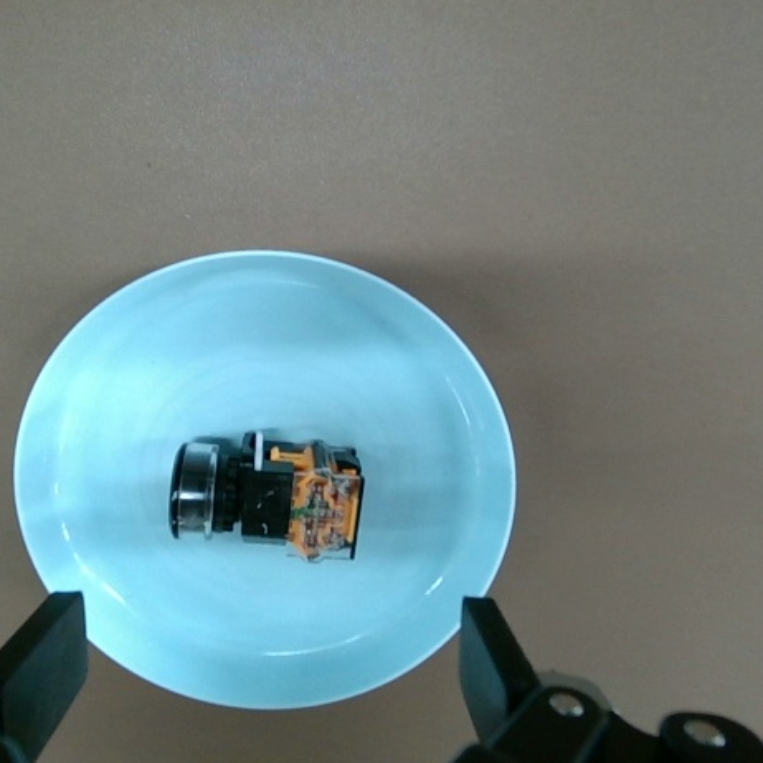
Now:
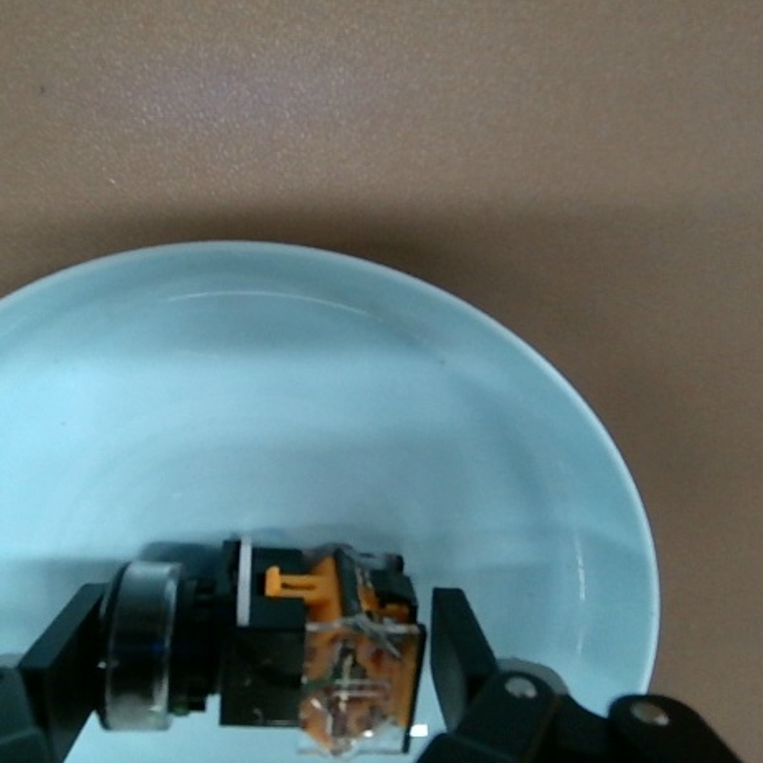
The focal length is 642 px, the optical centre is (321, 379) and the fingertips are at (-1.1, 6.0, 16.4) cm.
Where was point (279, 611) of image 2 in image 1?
[278, 466]
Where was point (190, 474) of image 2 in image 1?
[229, 395]
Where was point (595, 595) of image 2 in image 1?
[481, 485]
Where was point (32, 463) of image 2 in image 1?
[132, 387]
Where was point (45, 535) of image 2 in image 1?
[138, 434]
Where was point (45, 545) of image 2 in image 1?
[138, 440]
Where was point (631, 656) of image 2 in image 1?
[502, 519]
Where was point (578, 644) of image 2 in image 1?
[473, 516]
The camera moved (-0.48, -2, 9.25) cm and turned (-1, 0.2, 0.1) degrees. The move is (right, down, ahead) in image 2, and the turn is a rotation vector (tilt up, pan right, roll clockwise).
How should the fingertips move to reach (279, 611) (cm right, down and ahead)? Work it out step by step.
In image 1: (278, 466)
Lens distortion: small
With the camera's turn undone = (278, 466) rotated by (1, -0.2, -0.1) degrees = (276, 455)
Disparity in y = 455 - 611 = -156 px
Pixels from centre = 455 - 379 = 76 px
Depth = (focal length * move down - pixels from centre * move ahead) / disparity = (642 * (-2) - 76 * 9.25) / (-156) = (-1284 - 703) / (-156) = -1987 / (-156) = 12.7 cm
Right of the camera = (x - centre x) * depth / focal length = (279 - 321) * 12.7 / 642 = -0.8 cm
Down from the camera = (y - centre y) * depth / focal length = (611 - 379) * 12.7 / 642 = 4.6 cm
Offset = (right, down, depth) - fingertips = (-0.8, 4.6, 12.7) - (-1.1, 6.0, 16.4) = (0.3, -1.4, -3.7) cm
Between the fingers? maybe
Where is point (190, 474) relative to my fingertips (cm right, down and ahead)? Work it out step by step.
In image 1: (229, 395)
Lens distortion: small
With the camera's turn undone = (229, 395) rotated by (1, -0.2, -0.1) degrees = (227, 384)
Disparity in y = 384 - 474 = -90 px
Pixels from centre = 384 - 379 = 5 px
Depth = (focal length * move down - pixels from centre * move ahead) / disparity = (642 * (-2) - 5 * 9.25) / (-90) = (-1284 - 46.25) / (-90) = -1330.25 / (-90) = 14.8 cm
Right of the camera = (x - centre x) * depth / focal length = (190 - 321) * 14.8 / 642 = -3.0 cm
Down from the camera = (y - centre y) * depth / focal length = (474 - 379) * 14.8 / 642 = 2.2 cm
Offset = (right, down, depth) - fingertips = (-3.0, 2.2, 14.8) - (-1.1, 6.0, 16.4) = (-1.9, -3.8, -1.6) cm
Between the fingers? no
